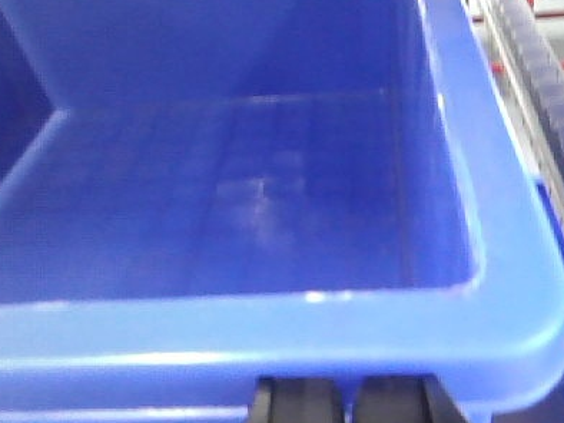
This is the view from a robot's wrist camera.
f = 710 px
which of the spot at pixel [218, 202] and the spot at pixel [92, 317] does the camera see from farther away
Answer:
The spot at pixel [218, 202]
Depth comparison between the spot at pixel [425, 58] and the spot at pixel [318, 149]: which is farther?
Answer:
The spot at pixel [318, 149]
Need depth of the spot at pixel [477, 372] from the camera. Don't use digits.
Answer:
Thirteen centimetres
